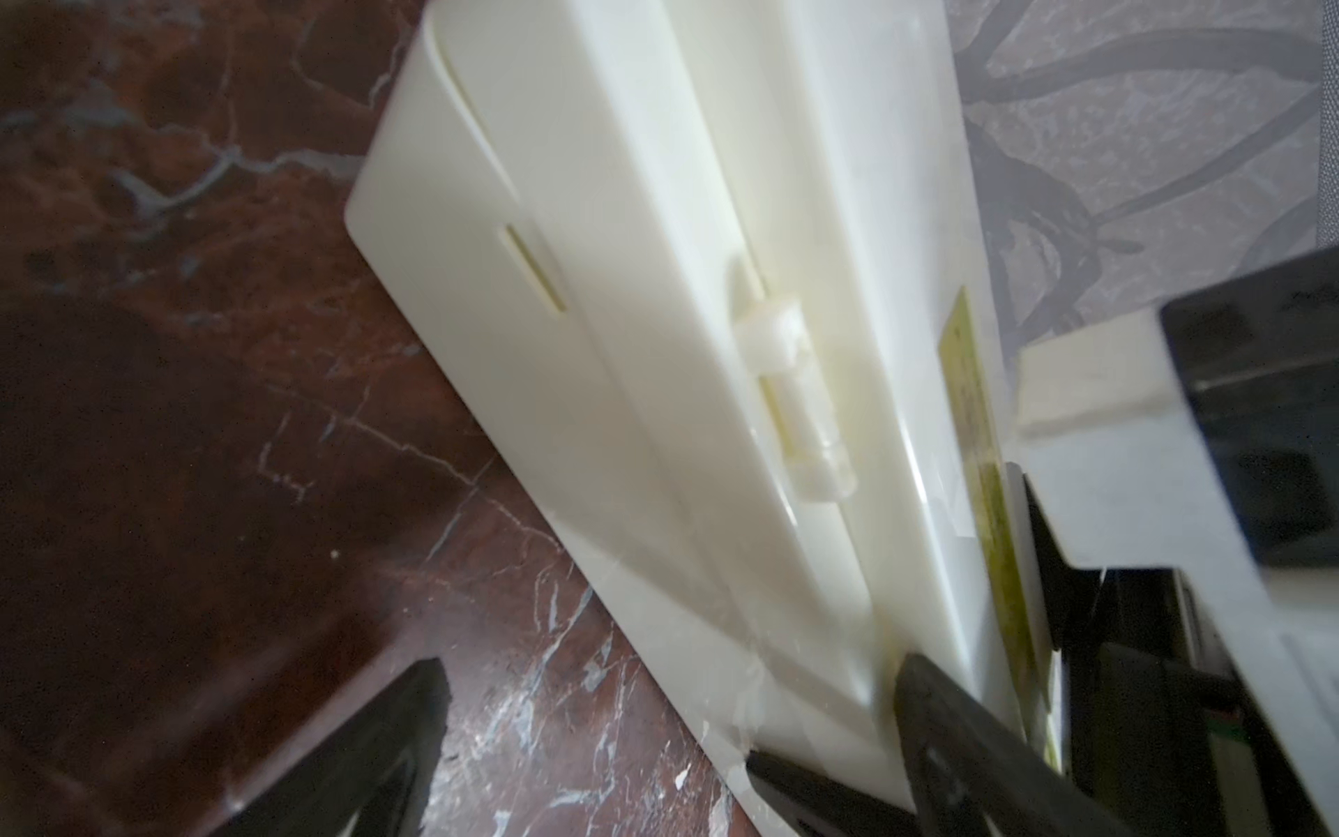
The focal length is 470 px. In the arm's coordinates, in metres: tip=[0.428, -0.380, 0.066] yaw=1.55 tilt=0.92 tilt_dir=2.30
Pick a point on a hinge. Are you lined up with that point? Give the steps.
Hinge: at (790, 405)
Where the gripper would land if lowered vertically: (541, 621)
Offset right in the picture ≈ -0.007 m (as if seen from straight overhead; perspective puts the point's pixel right of the landing spot)
Offset up in the picture ≈ 0.049 m
Picture right, in the arm's axes = (cos(yaw), sin(yaw)) = (cos(1.55), sin(1.55)) = (0.021, 1.000)
Picture up, in the arm's axes = (-sin(yaw), cos(yaw)) = (-1.000, 0.021)
Move = offset right × picture right + offset up × picture up = -0.007 × (0.021, 1.000) + 0.049 × (-1.000, 0.021) = (-0.049, -0.006) m
Target = tip + move = (0.428, -0.380) + (-0.049, -0.006) = (0.379, -0.386) m
Length of the move = √((-0.049)² + (-0.006)²) = 0.049 m
Lined up (within 0.02 m)? 0.049 ≥ 0.02, so no
